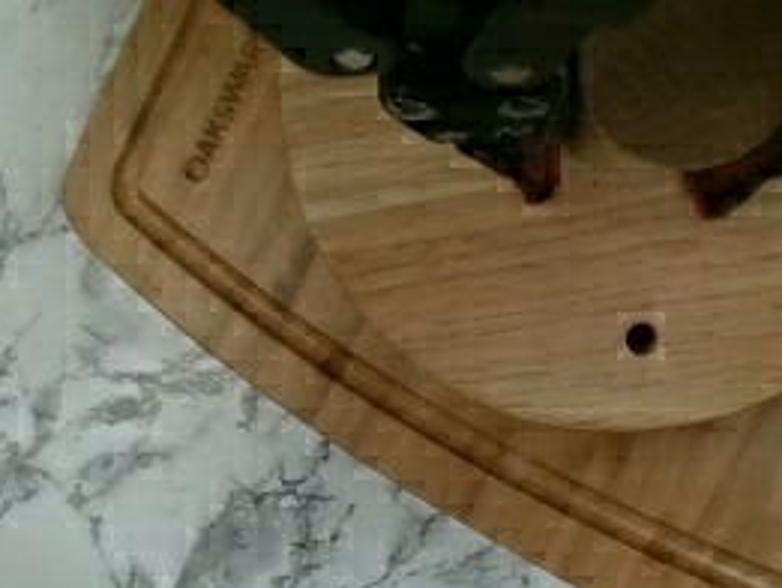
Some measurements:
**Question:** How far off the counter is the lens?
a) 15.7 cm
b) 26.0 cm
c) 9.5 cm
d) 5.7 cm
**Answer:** b)

